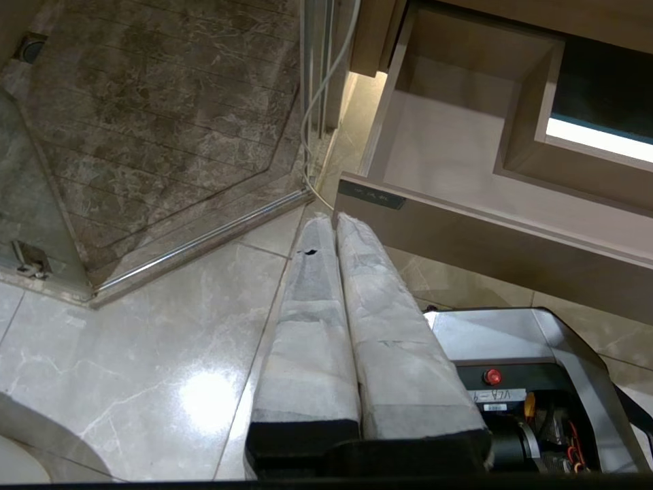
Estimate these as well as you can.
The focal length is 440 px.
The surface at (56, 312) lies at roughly 52.4 centimeters from the camera.
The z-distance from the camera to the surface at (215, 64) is 68.0 centimeters.
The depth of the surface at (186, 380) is 53.6 centimeters.
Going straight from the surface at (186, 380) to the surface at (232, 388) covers 5.9 centimeters.
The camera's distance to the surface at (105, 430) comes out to 49.9 centimeters.
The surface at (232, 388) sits 54.5 centimeters from the camera.
